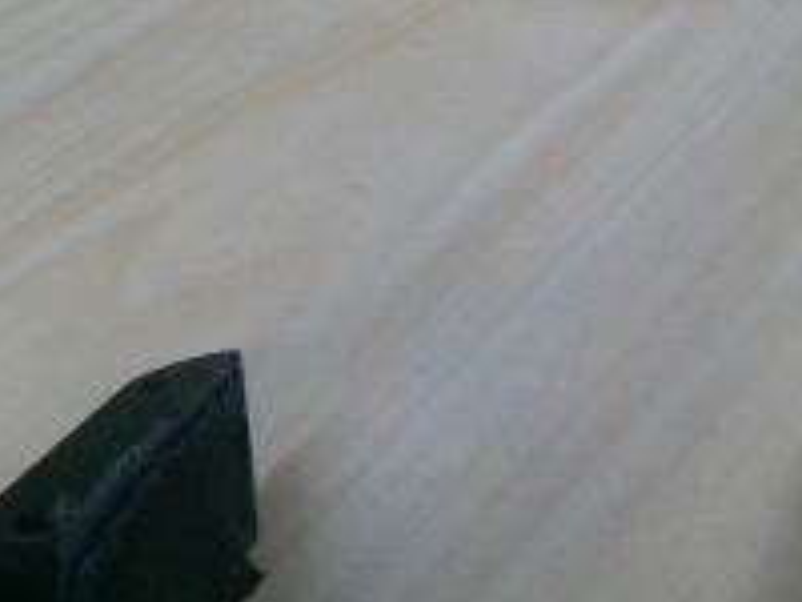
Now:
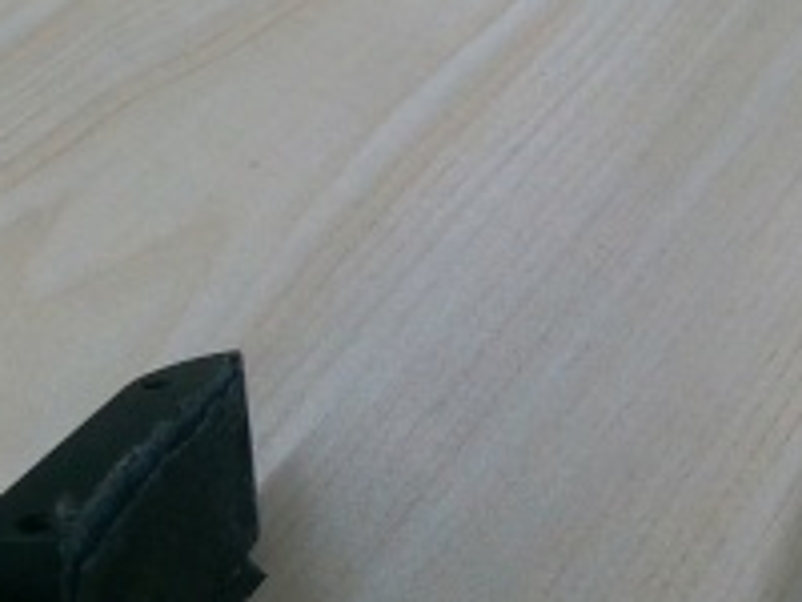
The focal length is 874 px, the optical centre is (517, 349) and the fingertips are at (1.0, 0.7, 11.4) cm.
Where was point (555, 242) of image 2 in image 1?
[657, 291]
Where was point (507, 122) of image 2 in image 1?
[615, 162]
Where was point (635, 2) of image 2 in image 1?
[755, 44]
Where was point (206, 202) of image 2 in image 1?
[306, 223]
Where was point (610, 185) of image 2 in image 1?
[718, 236]
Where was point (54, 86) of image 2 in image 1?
[161, 91]
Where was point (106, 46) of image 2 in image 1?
[215, 53]
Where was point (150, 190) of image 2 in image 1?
[251, 206]
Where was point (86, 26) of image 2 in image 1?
[196, 31]
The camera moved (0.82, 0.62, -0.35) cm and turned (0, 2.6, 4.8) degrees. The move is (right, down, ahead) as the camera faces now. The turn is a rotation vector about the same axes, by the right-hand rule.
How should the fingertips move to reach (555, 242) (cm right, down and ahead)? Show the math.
Same point in image 1: (657, 291)
Lens distortion: small
Without the rotation = (657, 291) rotated by (0, -2.6, -4.8) degrees = (611, 282)
Disparity in x = 611 − 555 = 56 px
Pixels from centre = 611 − 517 = 94 px
Depth = (focal length × move right − pixels from centre × move ahead) ÷ disparity = (874 × 0.82 − 94 × (-0.35)) ÷ 56 = (716.68 − (-32.9)) ÷ 56 = 749.58 ÷ 56 = 13.4 cm
Right of the camera = (x − centre x) × depth ÷ focal length = (555 − 517) × 13.4 ÷ 874 = 0.6 cm
Down from the camera = (y − centre y) × depth ÷ focal length = (242 − 349) × 13.4 ÷ 874 = -1.6 cm
From the fingertips = (right, down, depth) − fingertips = (0.6, -1.6, 13.4) − (1.0, 0.7, 11.4) = (-0.4, -2.3, 2.0) cm
If I closed now, would that point be between the fingertips? no
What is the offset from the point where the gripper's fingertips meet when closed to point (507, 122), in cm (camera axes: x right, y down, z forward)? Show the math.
Same point in image 1: (615, 162)
Lens distortion: small
Without the rotation = (615, 162) rotated by (0, -2.6, -4.8) degrees = (559, 157)
Disparity in x = 559 − 507 = 52 px
Pixels from centre = 559 − 517 = 42 px
Depth = (focal length × move right − pixels from centre × move ahead) ÷ disparity = (874 × 0.82 − 42 × (-0.35)) ÷ 52 = (716.68 − (-14.7)) ÷ 52 = 731.38 ÷ 52 = 14.1 cm
Right of the camera = (x − centre x) × depth ÷ focal length = (507 − 517) × 14.1 ÷ 874 = -0.2 cm
Down from the camera = (y − centre y) × depth ÷ focal length = (122 − 349) × 14.1 ÷ 874 = -3.7 cm
From the fingertips = (right, down, depth) − fingertips = (-0.2, -3.7, 14.1) − (1.0, 0.7, 11.4) = (-1.2, -4.4, 2.7) cm
If I closed now, would that point be between the fingertips? no
